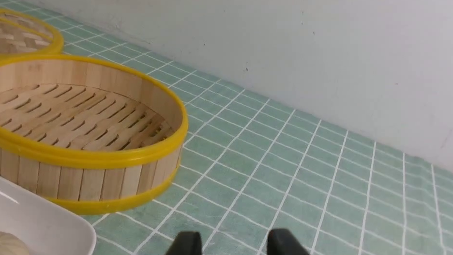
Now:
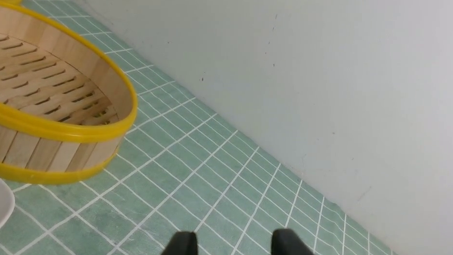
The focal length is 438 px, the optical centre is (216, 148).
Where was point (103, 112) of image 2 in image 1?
[159, 129]
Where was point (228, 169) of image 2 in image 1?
[294, 151]
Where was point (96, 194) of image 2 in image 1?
[169, 208]
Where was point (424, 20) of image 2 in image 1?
out of view
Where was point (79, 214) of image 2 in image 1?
[158, 230]
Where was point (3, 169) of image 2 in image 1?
[80, 206]
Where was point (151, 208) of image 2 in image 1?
[224, 209]
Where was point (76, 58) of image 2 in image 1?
[121, 86]
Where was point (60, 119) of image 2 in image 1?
[120, 148]
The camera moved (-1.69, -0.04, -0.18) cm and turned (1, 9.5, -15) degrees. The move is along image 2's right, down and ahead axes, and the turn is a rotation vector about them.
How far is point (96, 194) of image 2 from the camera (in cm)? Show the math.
In image 1: (169, 208)
Lens distortion: small
With the camera's turn undone = (169, 208) rotated by (-1, -9.5, 15) degrees = (78, 194)
Shift in x = 78 − 96 = -18 px
Pixels from centre = 78 − 216 = -138 px
Depth = (focal length × move right − pixels from centre × move ahead) ÷ shift = (438 × (-1.69) − (-138) × (-0.18)) ÷ (-18) = (-740.22 − 24.84) ÷ (-18) = -765.06 ÷ (-18) = 42.5 cm
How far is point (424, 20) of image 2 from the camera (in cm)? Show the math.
In image 1: out of view, so can't triangulate
Depth ≈ 64.0 cm
